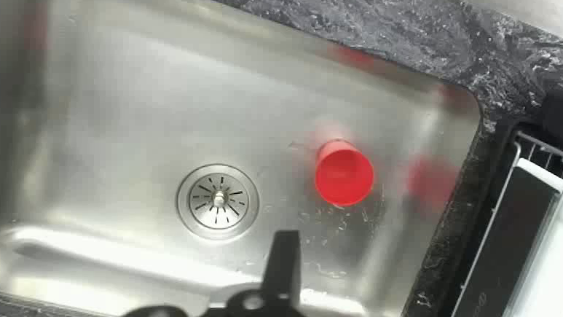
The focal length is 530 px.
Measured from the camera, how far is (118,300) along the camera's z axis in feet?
2.476

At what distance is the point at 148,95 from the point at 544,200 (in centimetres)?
49.7

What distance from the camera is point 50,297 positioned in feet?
2.379

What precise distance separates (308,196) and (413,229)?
0.509 ft

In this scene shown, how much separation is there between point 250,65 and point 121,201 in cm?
25.9

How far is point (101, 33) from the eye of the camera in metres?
0.698

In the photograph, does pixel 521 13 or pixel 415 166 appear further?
pixel 521 13

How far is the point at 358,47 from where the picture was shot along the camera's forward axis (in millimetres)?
566

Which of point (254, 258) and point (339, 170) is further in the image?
point (254, 258)

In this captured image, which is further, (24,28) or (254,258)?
(254,258)

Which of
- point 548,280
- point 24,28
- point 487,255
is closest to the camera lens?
point 548,280

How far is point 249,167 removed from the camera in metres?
0.749

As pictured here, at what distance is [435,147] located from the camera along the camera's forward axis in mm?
702

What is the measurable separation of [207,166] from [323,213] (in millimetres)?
175

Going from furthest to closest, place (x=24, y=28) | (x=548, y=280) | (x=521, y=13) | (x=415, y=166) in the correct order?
(x=521, y=13)
(x=415, y=166)
(x=24, y=28)
(x=548, y=280)

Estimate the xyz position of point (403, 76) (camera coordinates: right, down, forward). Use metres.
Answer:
(0.160, -0.107, 0.694)

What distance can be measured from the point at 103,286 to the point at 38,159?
0.188 metres

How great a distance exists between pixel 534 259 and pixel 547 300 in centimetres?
4.0

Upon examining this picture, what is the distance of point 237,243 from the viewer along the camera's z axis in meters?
0.784

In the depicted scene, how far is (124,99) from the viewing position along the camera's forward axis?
2.373ft

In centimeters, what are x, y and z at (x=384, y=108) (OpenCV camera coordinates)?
(14.2, -6.8, 72.3)

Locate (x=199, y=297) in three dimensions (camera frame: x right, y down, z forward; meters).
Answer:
(-0.117, 0.202, 0.786)

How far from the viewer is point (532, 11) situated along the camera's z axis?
4.898 ft
